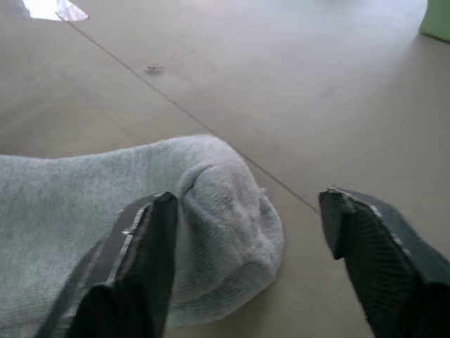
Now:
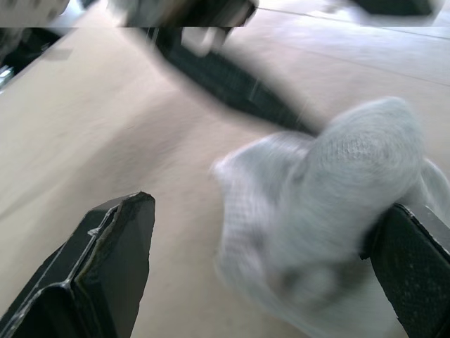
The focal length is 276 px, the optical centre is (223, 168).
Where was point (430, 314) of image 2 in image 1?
on the gripper
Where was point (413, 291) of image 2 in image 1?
on the gripper
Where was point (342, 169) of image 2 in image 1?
moved
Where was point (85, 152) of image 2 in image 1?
out of view
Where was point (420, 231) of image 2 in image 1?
on the gripper
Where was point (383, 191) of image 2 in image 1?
moved
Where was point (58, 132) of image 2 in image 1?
out of view
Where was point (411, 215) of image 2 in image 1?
on the gripper
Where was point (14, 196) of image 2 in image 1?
out of view
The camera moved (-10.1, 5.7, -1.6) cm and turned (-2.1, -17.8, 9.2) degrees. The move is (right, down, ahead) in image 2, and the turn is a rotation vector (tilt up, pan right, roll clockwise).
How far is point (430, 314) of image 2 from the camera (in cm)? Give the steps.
Match in image 1: it moves with the camera, so can't triangulate
Depth by eye: about 6.3 cm
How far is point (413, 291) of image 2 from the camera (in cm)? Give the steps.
Match in image 1: it moves with the camera, so can't triangulate
Depth by eye: about 6.9 cm
